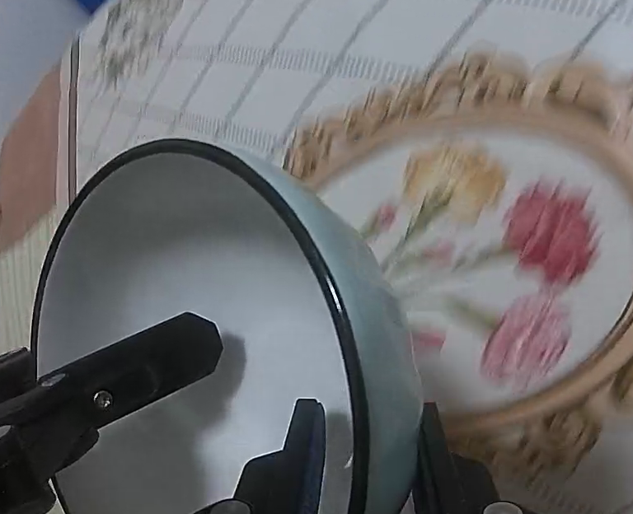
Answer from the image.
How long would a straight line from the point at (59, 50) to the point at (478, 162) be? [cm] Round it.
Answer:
Close to 96 centimeters.
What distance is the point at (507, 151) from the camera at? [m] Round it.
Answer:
0.22 meters from the camera.
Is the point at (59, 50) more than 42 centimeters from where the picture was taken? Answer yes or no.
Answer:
Yes
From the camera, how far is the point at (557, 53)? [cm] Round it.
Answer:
It's roughly 20 centimeters from the lens.
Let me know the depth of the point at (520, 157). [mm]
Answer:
I'd say 212 millimeters.
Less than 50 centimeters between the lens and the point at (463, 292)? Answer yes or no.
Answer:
Yes
